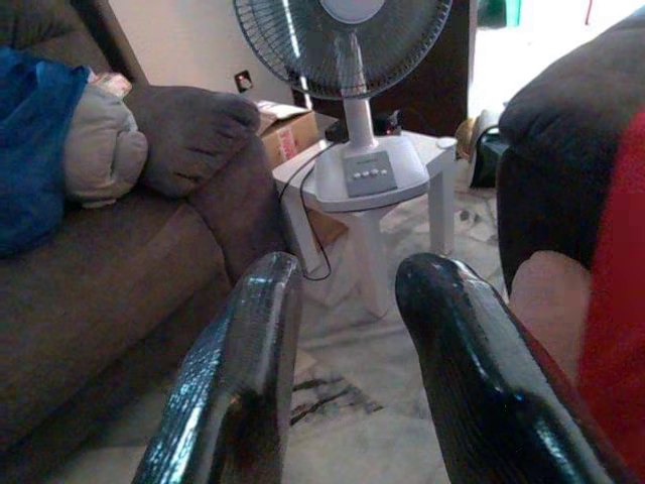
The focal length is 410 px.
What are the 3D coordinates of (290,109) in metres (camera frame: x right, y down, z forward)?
(-0.090, -0.354, 1.105)

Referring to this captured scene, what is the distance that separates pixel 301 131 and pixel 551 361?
3.570 feet

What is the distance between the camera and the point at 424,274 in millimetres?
88

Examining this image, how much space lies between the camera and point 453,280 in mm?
80

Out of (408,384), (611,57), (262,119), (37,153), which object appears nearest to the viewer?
(611,57)

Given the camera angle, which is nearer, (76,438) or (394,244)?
(76,438)

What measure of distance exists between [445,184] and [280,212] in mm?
416

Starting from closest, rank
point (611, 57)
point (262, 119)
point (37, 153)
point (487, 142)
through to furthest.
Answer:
1. point (611, 57)
2. point (37, 153)
3. point (262, 119)
4. point (487, 142)

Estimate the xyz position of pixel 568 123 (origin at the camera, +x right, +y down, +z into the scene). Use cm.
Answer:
(32.9, -15.7, 54.5)

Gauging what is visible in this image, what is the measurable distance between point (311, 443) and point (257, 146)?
0.65 m

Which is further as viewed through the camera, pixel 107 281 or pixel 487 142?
pixel 487 142

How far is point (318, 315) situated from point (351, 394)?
24.6cm

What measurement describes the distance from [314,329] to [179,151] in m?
0.54

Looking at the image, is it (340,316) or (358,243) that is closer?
(358,243)

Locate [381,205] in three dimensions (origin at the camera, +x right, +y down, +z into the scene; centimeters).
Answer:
(11.4, -7.0, 81.3)

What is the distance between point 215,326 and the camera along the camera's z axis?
2.73 inches

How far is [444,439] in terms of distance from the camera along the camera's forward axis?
76 mm

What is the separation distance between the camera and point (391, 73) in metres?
0.69

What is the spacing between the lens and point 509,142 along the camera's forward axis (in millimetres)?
617

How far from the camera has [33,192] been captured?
0.73 meters

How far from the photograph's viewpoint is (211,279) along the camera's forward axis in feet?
3.09

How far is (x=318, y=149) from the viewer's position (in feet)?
3.48

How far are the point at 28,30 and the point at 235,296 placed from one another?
51.44 inches
